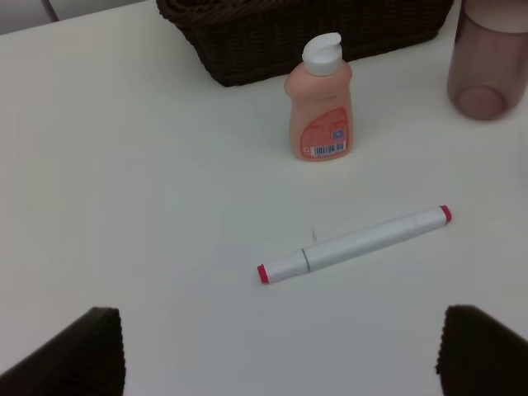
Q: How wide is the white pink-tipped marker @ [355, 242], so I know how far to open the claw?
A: 0.018 meters
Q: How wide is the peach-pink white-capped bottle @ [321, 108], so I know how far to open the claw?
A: 0.049 meters
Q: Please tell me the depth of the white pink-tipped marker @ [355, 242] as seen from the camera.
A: 0.385 meters
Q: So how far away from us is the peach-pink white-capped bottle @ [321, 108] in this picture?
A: 0.396 meters
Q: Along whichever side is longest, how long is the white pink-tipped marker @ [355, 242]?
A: 0.156 meters
